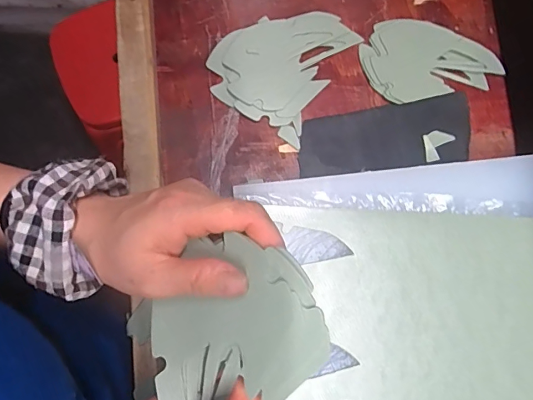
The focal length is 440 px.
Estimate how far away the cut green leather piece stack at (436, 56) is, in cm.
44.9
